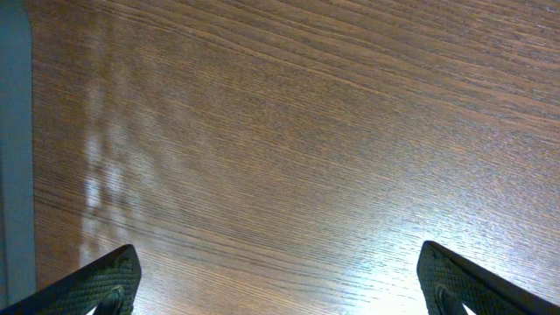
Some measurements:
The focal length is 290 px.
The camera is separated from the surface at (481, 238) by 201 millimetres.
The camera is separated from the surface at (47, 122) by 218 millimetres.
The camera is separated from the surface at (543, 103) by 171 millimetres.
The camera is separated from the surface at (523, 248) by 199 millimetres.
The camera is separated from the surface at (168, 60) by 192 millimetres.
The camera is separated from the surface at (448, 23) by 165 millimetres.
